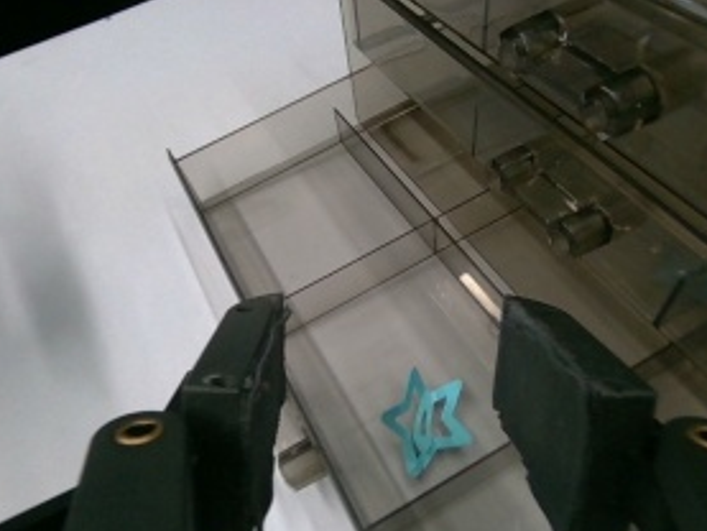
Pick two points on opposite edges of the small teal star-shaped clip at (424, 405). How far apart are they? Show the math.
Real size ≈ 2.4 cm
Edge pixels: (410, 376), (444, 448)
Size in the image = √((444 − 410)² + (448 − 376)²) = 80 px
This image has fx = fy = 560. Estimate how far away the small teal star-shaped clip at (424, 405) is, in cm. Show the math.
Distance = focal length × real size ÷ size in the image = 560 × 2.4 ÷ 80 = 16.8 cm
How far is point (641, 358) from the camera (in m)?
0.16
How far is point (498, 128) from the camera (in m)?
0.15
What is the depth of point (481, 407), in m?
0.16
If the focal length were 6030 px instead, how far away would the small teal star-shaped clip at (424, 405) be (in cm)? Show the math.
Distance = focal length × real size ÷ size in the image = 6030 × 2.4 ÷ 80 = 180.9 cm
